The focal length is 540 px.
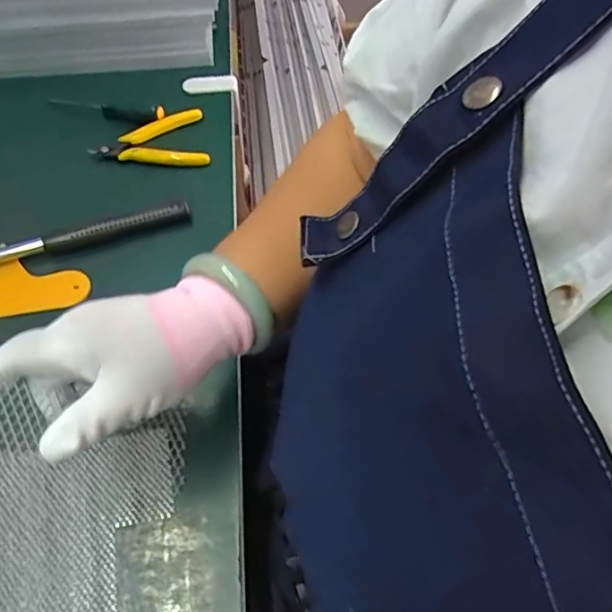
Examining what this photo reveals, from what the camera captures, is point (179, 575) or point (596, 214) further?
point (179, 575)

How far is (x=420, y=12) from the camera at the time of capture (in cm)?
25.8

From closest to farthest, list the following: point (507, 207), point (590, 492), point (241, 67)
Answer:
point (590, 492), point (507, 207), point (241, 67)

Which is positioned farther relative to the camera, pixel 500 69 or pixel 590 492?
pixel 500 69

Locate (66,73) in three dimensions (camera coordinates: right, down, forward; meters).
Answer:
(-0.278, -0.269, 0.606)

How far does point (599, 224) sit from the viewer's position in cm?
16.9

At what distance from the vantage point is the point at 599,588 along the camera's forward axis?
0.146 meters

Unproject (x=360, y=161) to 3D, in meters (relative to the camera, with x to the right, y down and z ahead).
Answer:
(0.035, -0.096, 0.362)

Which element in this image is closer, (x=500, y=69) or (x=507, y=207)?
(x=507, y=207)

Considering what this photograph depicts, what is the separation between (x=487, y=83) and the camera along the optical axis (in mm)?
206

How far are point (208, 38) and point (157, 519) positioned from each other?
1.667 feet

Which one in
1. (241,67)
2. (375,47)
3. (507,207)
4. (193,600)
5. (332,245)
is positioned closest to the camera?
(507,207)

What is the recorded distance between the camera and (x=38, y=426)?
0.319 m

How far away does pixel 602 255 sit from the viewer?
163mm

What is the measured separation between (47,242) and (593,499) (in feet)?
1.470

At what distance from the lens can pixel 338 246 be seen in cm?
25.6

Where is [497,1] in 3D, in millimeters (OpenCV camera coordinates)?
(72, -116, 212)

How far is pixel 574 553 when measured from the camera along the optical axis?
0.152 metres

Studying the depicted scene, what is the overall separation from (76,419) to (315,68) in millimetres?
690

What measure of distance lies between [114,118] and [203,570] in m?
0.466

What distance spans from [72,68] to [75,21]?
0.058 metres

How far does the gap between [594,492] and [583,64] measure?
0.133m

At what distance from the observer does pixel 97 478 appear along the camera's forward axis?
0.368 m
